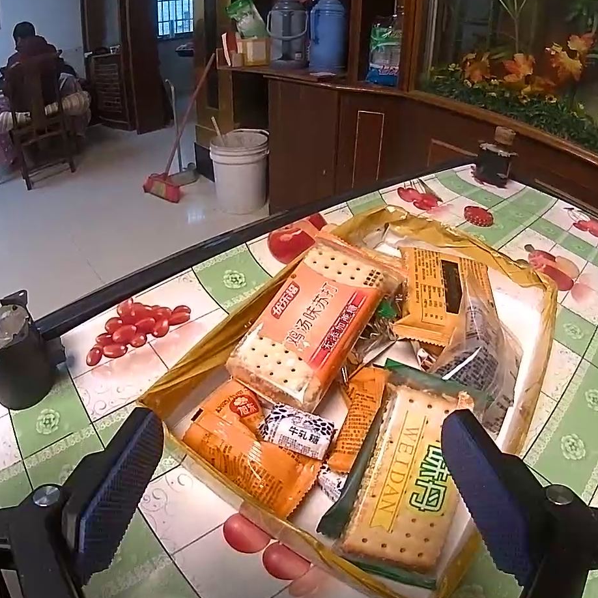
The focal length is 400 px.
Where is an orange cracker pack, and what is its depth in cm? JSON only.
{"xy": [313, 327], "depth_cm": 23.2}
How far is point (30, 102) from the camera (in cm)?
209.3
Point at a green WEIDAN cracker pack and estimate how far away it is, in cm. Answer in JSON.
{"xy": [404, 494], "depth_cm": 16.3}
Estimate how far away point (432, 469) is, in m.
0.17
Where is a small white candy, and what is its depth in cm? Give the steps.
Location: (296, 432)
Edges: (264, 419), (331, 443)
Apparent size = √((331 - 264)² + (443 - 419)²) = 71 px
Physical size ≈ 3.6 cm
Depth = focal length · physical size / apparent size = 400 · 3.6 / 71 = 20.3 cm
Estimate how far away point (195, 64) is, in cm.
201.0
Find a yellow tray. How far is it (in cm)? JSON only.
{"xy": [544, 298], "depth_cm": 30.3}
